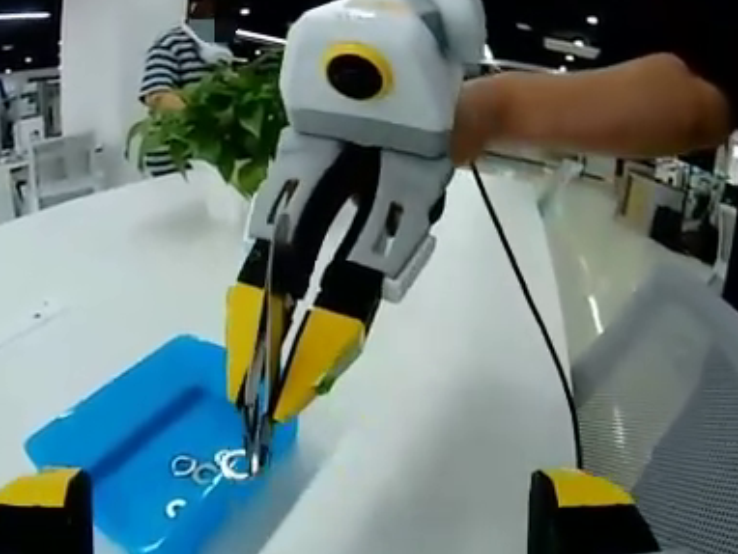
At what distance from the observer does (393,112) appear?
0.517ft

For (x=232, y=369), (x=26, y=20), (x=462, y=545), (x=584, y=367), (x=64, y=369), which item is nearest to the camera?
(x=232, y=369)

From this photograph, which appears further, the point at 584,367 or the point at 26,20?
the point at 26,20

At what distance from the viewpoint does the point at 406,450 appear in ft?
0.95

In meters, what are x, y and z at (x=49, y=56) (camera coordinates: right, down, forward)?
(-3.855, -2.889, 3.390)

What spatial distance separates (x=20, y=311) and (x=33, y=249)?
27.5 centimetres

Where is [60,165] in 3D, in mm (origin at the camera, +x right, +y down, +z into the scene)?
(-1893, -740, 1955)

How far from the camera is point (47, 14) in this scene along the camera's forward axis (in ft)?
9.40

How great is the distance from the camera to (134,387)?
0.839 feet

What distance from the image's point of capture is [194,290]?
492 mm

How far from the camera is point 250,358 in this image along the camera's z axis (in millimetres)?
148

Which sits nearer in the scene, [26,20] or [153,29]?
[153,29]

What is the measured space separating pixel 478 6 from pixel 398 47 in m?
0.05

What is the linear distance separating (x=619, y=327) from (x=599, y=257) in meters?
3.71

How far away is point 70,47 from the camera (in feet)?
7.92

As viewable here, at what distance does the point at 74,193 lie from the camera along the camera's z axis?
2.00m

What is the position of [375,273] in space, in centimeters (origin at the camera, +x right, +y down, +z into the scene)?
(0.3, -0.2, 16.0)

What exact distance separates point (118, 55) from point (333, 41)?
10.803 feet

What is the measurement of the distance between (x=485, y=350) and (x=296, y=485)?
0.26 meters

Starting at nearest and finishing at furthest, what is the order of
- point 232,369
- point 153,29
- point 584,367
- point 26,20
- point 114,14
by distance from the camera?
point 232,369 < point 584,367 < point 114,14 < point 153,29 < point 26,20

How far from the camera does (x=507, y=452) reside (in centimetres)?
29.4

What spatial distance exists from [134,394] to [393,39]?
0.922ft
